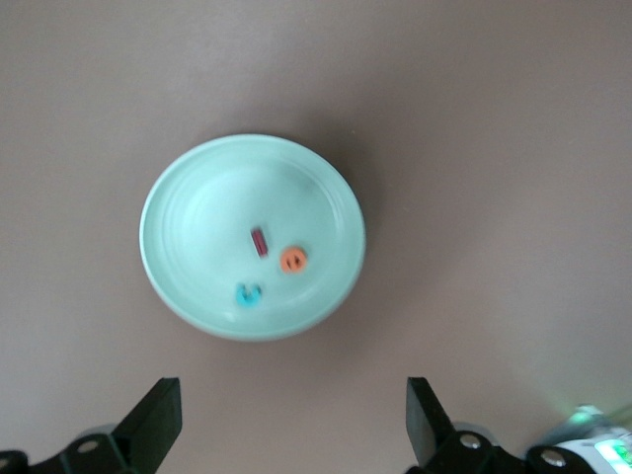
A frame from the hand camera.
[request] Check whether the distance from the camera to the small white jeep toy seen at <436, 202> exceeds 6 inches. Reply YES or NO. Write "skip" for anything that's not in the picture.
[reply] skip
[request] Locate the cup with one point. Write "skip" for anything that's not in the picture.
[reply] skip
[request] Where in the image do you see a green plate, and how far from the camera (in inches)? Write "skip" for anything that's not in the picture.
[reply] <189, 197>, 13 inches
